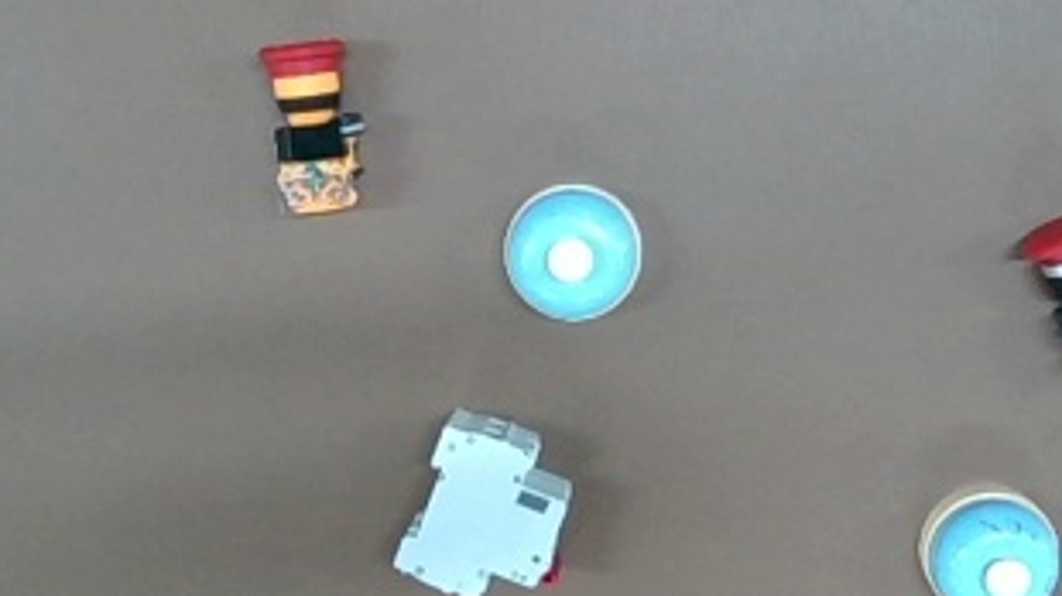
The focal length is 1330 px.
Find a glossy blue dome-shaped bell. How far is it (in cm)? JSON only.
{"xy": [988, 546], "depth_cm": 60.9}
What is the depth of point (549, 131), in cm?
62.2
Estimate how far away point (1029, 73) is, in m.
0.612
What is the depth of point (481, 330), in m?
0.636
